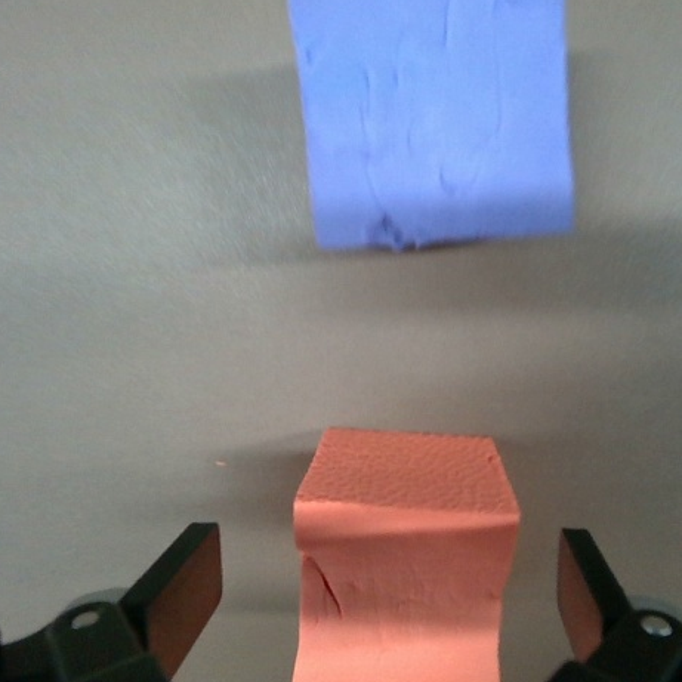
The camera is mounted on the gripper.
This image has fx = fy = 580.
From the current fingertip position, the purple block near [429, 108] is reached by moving 11 mm to the right, 118 mm up and 25 mm back.
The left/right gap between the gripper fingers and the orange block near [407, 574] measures 5 mm to the right.
